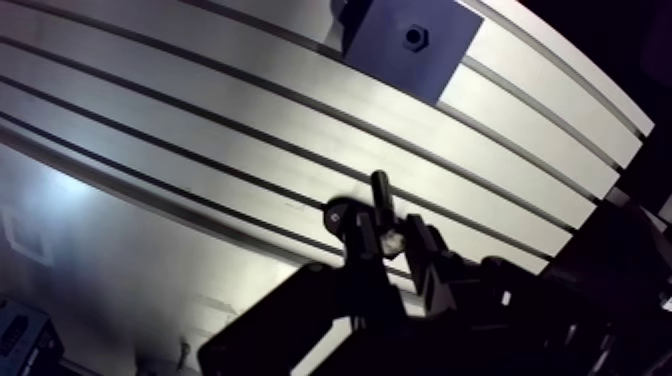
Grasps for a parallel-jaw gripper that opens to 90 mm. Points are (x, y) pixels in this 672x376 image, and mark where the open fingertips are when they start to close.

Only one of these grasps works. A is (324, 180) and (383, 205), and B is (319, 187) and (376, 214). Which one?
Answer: B

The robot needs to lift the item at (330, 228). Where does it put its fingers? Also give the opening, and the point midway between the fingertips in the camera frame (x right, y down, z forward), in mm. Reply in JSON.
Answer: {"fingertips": [[329, 191], [344, 235]], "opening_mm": 59, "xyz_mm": [17, 23, 401]}

